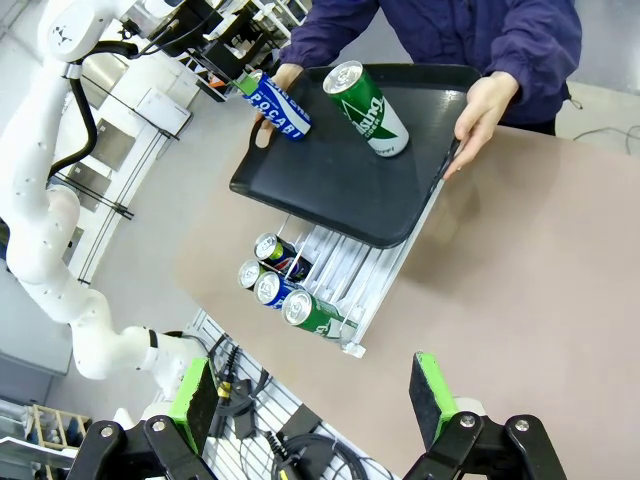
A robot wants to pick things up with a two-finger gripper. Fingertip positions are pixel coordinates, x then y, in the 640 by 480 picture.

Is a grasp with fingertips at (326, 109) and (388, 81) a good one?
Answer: Yes

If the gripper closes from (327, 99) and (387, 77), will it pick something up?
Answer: Yes

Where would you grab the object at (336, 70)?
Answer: [[332, 111], [379, 75]]

